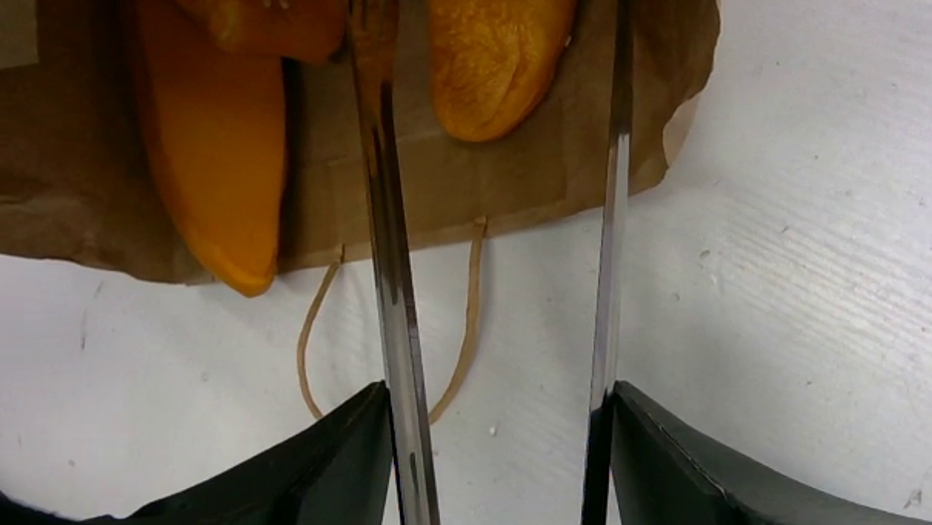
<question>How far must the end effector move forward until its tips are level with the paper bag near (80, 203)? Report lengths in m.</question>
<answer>It's 0.087 m.</answer>
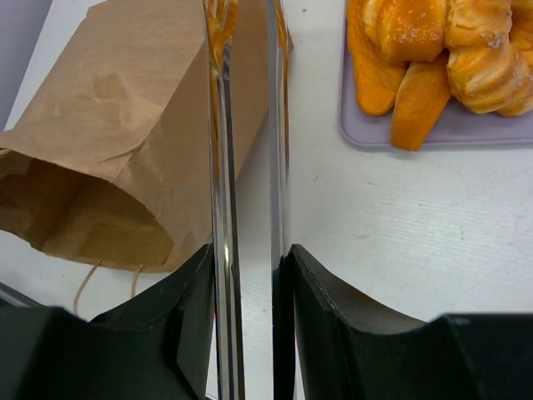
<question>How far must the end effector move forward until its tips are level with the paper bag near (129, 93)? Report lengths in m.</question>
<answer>It's 0.134 m.</answer>
